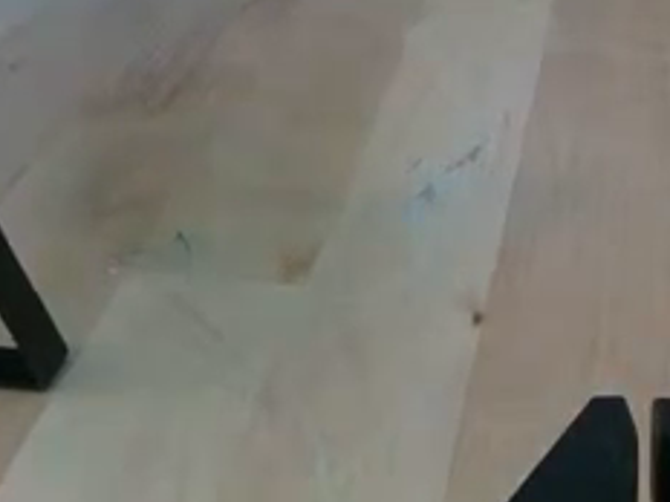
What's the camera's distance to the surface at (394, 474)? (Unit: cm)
I'd say 20.7 cm.
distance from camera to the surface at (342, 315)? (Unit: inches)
It's 9.6 in away.
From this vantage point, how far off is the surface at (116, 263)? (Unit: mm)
272 mm or so.
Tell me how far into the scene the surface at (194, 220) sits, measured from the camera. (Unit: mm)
I'd say 280 mm.
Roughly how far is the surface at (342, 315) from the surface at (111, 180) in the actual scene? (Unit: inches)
Just about 3.7 in.
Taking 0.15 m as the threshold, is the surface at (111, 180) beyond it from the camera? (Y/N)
Y
